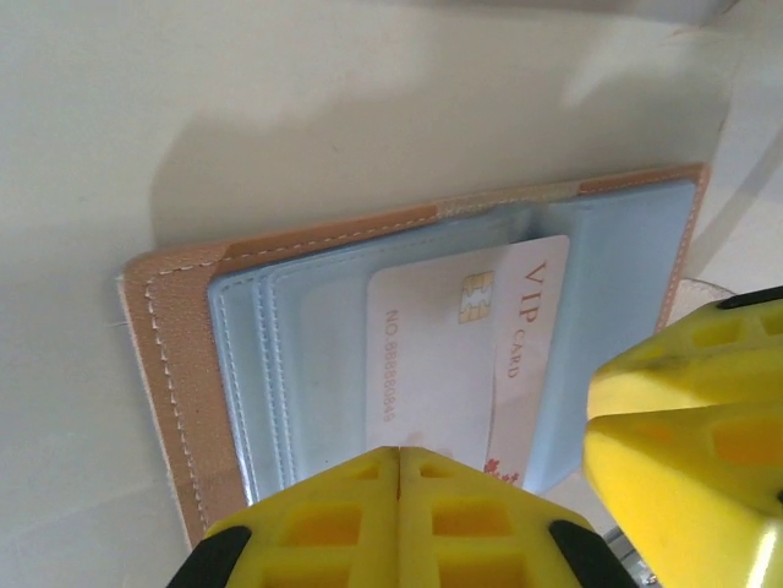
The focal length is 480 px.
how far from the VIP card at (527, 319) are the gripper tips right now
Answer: The gap from the gripper tips to the VIP card at (527, 319) is around 4.9 centimetres.
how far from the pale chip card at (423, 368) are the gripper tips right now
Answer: The gap from the gripper tips to the pale chip card at (423, 368) is around 2.2 centimetres.
